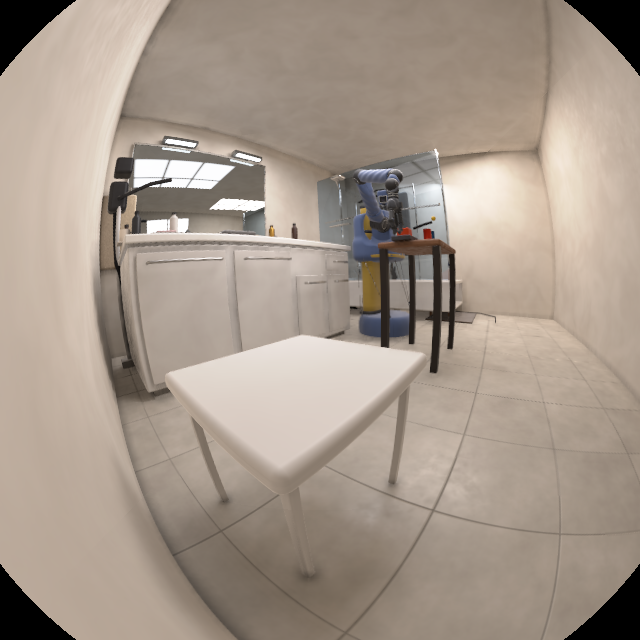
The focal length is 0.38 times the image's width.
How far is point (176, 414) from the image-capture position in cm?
95.0

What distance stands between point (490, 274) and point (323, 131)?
3157 millimetres

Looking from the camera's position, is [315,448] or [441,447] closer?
[315,448]

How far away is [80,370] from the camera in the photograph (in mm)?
292

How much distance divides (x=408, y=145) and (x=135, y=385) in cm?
429.6

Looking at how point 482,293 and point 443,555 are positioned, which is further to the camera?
point 482,293

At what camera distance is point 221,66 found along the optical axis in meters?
1.160

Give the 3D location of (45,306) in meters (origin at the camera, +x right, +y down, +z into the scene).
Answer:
(-0.317, -0.016, 0.148)

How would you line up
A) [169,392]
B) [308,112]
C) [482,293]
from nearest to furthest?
1. [169,392]
2. [308,112]
3. [482,293]

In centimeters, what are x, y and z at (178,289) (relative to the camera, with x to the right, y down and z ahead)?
(-75.5, -16.3, 113.7)

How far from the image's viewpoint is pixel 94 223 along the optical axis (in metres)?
0.861

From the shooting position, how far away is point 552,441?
0.515 metres

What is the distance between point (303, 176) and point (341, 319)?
2.680 meters

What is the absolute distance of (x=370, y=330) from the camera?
7.242ft

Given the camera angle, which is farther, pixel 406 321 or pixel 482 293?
pixel 482 293

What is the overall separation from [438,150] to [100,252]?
458.9 centimetres

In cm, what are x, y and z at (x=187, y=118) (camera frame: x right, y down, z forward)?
(-152.6, -232.1, 180.6)

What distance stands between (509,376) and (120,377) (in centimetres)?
259.4

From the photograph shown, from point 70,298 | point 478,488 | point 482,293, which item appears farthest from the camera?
point 482,293

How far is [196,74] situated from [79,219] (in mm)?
2174

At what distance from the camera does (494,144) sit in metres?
2.248

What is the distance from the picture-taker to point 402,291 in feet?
9.757

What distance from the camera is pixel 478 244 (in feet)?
9.941
